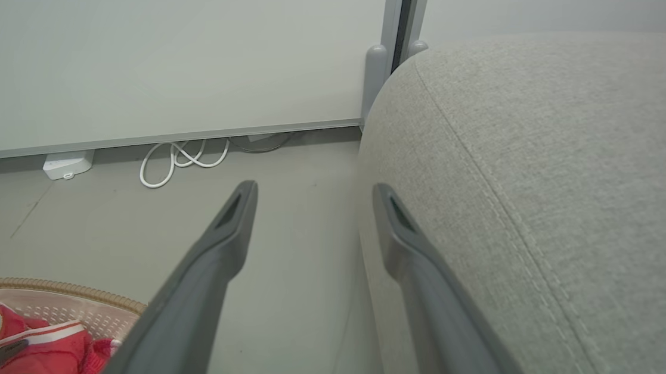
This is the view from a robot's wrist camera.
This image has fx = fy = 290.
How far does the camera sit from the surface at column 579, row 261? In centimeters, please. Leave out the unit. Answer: 12.5
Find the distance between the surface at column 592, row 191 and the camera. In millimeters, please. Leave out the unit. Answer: 141
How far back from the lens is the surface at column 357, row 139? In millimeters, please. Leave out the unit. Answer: 742
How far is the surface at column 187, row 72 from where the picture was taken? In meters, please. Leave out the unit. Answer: 0.519
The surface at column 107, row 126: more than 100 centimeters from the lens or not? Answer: No.
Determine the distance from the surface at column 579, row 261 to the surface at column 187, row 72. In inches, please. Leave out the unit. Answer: 23.6
